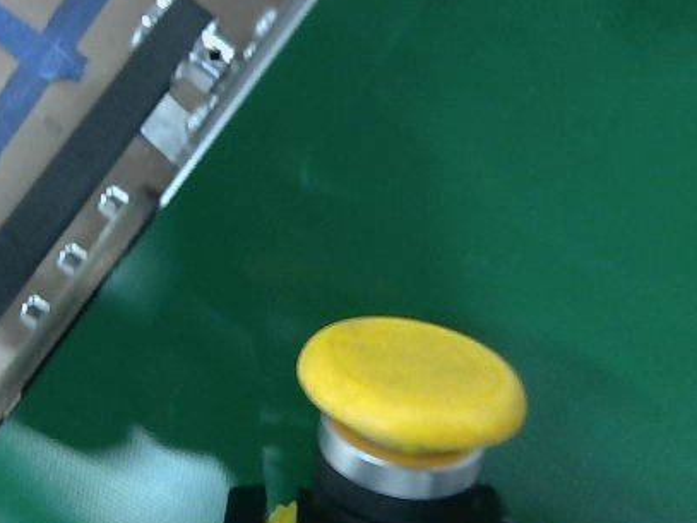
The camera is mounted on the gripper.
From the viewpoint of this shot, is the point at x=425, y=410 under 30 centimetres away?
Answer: yes
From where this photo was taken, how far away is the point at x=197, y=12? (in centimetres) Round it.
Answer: 18
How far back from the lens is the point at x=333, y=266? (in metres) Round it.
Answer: 0.16
